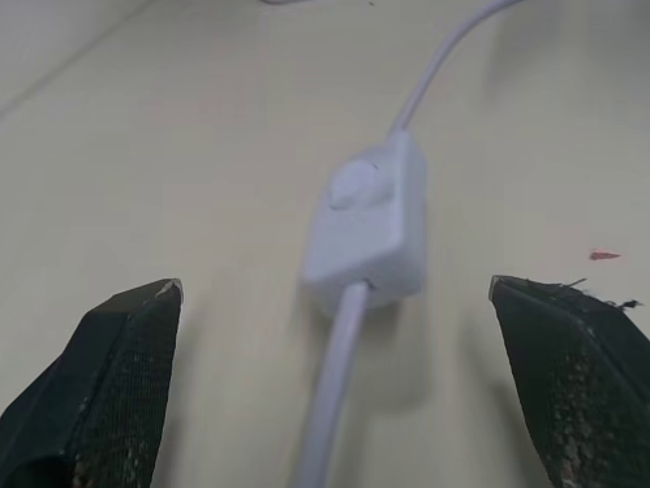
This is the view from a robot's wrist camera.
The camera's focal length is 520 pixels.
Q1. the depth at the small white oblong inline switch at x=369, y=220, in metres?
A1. approximately 0.107 m

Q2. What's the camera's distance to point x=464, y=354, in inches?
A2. approximately 4.6 in

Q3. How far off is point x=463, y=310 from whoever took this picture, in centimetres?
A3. approximately 12.4 cm

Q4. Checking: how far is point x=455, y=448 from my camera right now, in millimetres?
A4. approximately 103 mm

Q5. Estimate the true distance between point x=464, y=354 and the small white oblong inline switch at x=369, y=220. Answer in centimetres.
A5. approximately 3.8 cm

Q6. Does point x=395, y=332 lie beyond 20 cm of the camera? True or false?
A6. false

